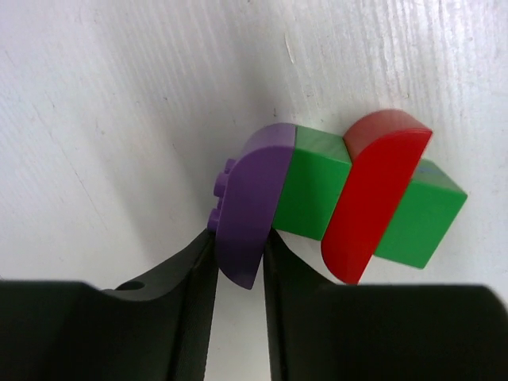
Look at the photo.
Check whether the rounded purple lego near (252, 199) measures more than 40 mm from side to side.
No.
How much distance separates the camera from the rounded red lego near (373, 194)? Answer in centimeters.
About 10.4 cm from the camera.
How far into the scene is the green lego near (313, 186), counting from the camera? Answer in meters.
The depth is 0.106 m.
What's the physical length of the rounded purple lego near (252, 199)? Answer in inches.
I make the rounded purple lego near (252, 199) about 2.4 in.
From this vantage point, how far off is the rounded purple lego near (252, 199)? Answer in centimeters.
Roughly 11.0 cm from the viewpoint.
